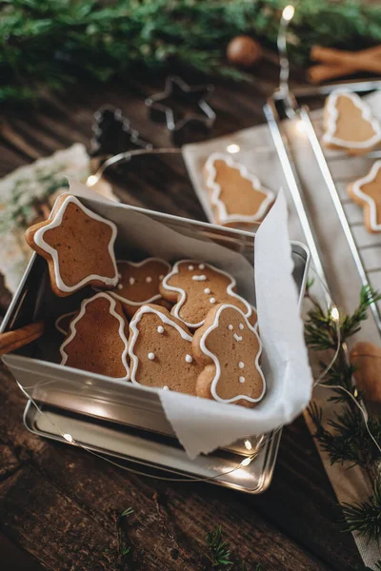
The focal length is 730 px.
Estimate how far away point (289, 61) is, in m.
0.781
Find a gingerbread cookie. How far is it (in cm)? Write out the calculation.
Pixel: (75, 246)
Endpoints: (54, 207), (102, 288)
Apparent span = sqrt((102 - 54)^2 + (288 - 207)^2) = 94 px
True span ≈ 6.7 cm
Depth = focal length * true span / apparent span = 730 * 6.7 / 94 = 52.0 cm
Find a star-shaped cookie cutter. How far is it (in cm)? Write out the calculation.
Pixel: (188, 118)
Endpoints: (146, 99), (214, 118)
Apparent span = sqrt((214 - 146)^2 + (118 - 99)^2) = 71 px
True span ≈ 7.1 cm
Depth = focal length * true span / apparent span = 730 * 7.1 / 71 = 73.0 cm
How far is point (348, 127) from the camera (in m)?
0.710
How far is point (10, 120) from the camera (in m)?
0.733
